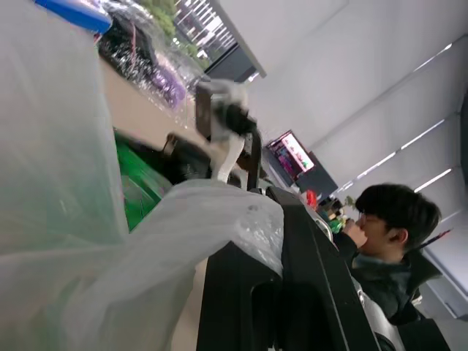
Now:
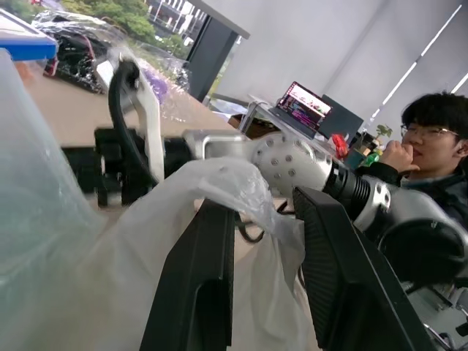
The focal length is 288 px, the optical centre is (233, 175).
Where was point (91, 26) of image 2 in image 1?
[141, 16]
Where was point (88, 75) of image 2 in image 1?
[123, 58]
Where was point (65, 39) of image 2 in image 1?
[116, 20]
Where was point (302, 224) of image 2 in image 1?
on the gripper
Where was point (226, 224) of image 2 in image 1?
on the gripper
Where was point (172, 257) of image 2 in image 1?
on the gripper
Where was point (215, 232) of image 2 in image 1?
on the gripper
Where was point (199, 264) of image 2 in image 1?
on the gripper
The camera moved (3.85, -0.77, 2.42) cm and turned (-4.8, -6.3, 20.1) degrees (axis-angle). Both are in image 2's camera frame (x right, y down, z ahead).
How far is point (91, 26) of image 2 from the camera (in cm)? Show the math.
Same point in image 1: (141, 16)
Lens distortion: small
With the camera's turn undone = (141, 16) rotated by (4.8, 6.3, -20.1) degrees = (118, 28)
Disparity in x = 118 - 91 = 27 px
Pixels from centre = 118 - 233 = -115 px
Depth = (focal length · move right - pixels from centre · move ahead) / disparity = (288 · 3.85 - (-115) · 2.42) / 27 = (1108.8 - (-278.3)) / 27 = 1387.1 / 27 = 51.4 cm
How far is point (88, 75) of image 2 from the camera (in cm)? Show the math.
Same point in image 1: (123, 58)
Lens distortion: small
With the camera's turn undone = (123, 58) rotated by (4.8, 6.3, -20.1) degrees = (118, 75)
Disparity in x = 118 - 88 = 30 px
Pixels from centre = 118 - 233 = -115 px
Depth = (focal length · move right - pixels from centre · move ahead) / disparity = (288 · 3.85 - (-115) · 2.42) / 30 = (1108.8 - (-278.3)) / 30 = 1387.1 / 30 = 46.2 cm
